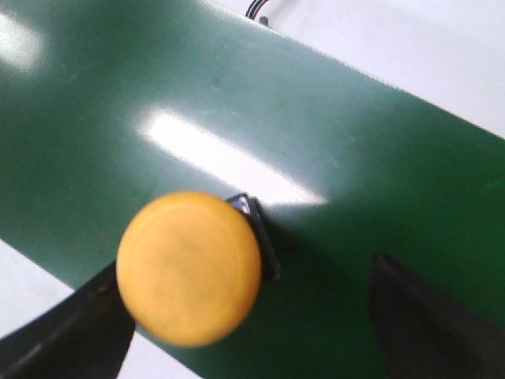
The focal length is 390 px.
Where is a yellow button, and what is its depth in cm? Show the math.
Location: (189, 266)
Opposite edges: (171, 194), (220, 339)
Apparent span = sqrt((220 - 171)^2 + (339 - 194)^2) = 153 px
Real span: about 3.4 cm
Depth = focal length * real span / apparent span = 390 * 3.4 / 153 = 8.7 cm
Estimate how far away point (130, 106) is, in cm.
18.5
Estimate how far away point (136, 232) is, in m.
0.088
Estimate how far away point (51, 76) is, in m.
0.193
